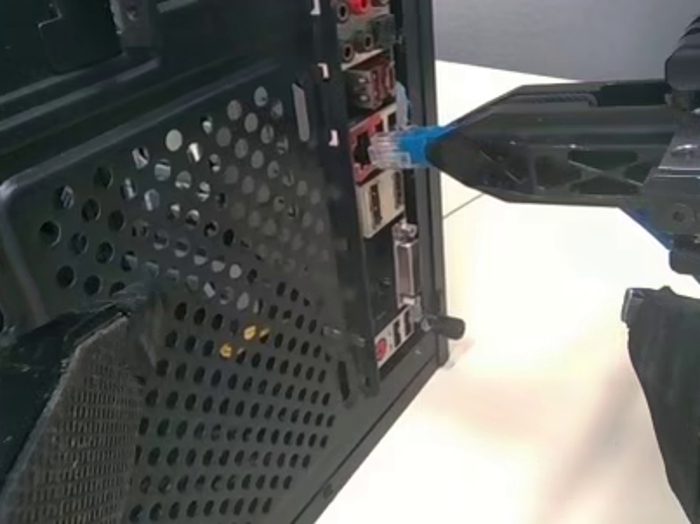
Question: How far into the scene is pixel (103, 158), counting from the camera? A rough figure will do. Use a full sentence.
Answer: From the viewpoint of this photo, pixel (103, 158) is 15 cm away.

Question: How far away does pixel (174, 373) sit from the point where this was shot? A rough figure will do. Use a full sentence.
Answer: Pixel (174, 373) lies at roughly 18 cm from the camera.

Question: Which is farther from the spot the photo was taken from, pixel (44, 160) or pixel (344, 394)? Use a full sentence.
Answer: Between pixel (44, 160) and pixel (344, 394), the more distant from the lens is pixel (344, 394).

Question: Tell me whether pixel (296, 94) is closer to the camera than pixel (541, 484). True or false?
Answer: True.

